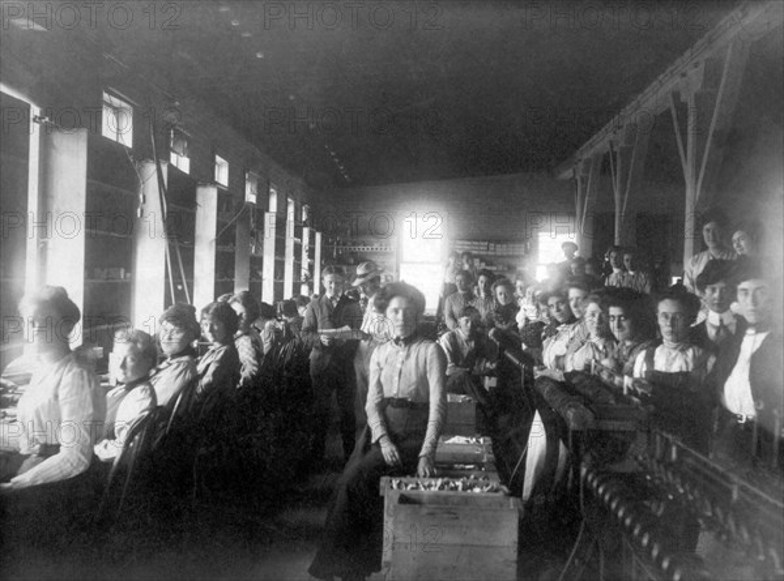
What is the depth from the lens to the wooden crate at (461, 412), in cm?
405.1
